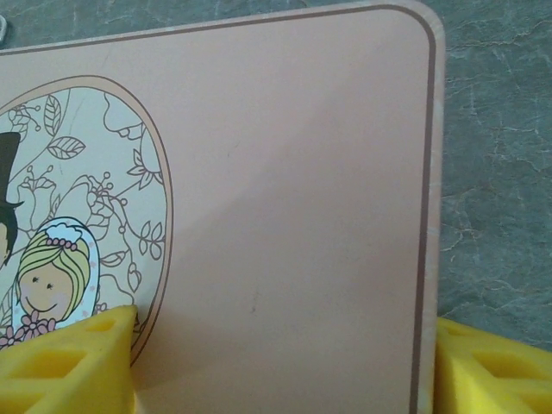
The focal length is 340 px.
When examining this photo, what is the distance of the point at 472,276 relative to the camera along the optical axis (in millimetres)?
142

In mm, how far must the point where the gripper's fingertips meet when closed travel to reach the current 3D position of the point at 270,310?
16

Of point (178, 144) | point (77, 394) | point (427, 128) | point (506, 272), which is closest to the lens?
point (77, 394)

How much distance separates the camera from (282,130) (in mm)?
90

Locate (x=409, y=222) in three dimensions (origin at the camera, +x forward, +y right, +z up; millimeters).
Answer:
(75, 29, -4)

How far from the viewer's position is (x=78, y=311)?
0.098m

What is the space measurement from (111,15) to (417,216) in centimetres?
28.0

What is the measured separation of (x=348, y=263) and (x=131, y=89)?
88 mm

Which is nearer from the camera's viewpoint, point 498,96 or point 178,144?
point 178,144

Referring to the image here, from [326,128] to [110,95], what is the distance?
75mm

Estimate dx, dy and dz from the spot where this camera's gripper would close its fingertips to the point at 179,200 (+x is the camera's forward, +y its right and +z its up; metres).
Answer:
(0.002, -0.028, 0.036)

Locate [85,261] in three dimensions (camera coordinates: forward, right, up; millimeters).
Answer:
(101, -58, -17)

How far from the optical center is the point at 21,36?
28.2cm

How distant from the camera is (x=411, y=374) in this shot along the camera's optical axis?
7.0cm

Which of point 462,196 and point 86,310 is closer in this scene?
point 86,310

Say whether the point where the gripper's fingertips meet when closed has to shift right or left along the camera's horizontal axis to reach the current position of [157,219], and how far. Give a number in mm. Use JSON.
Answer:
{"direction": "left", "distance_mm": 35}

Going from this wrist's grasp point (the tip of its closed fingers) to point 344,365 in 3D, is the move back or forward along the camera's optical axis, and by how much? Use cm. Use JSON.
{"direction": "back", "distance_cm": 1.9}

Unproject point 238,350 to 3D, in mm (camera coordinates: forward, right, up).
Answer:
(81, -10, -36)

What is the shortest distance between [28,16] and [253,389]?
0.357 meters

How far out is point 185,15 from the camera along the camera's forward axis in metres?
0.229

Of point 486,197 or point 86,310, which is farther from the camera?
point 486,197

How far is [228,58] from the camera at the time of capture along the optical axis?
0.101 m

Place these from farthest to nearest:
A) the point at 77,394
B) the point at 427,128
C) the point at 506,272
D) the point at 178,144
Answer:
1. the point at 506,272
2. the point at 178,144
3. the point at 427,128
4. the point at 77,394

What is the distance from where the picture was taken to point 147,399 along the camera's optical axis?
82 millimetres

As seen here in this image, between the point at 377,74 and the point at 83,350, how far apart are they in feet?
0.306

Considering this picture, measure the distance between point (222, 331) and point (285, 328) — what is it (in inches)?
0.63

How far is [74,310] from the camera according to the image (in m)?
0.098
